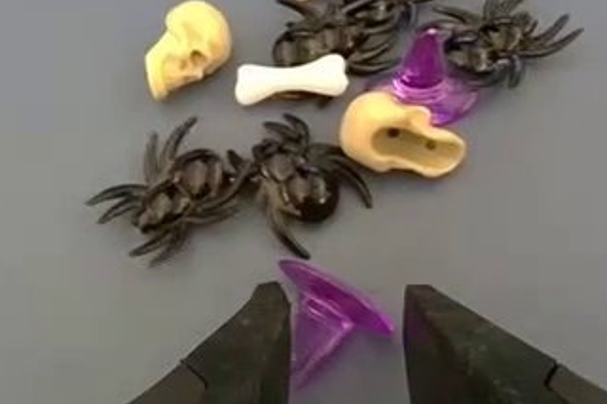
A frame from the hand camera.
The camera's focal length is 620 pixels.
Operator: Left or right: which way does the tiny purple trinket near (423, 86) travel to reach the Halloween decoration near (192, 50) in this shot?
Robot: Left.
Operator: Is the Halloween decoration skinnier than 4 cm? Write 1 for yes and 0 for no.
Robot: 1
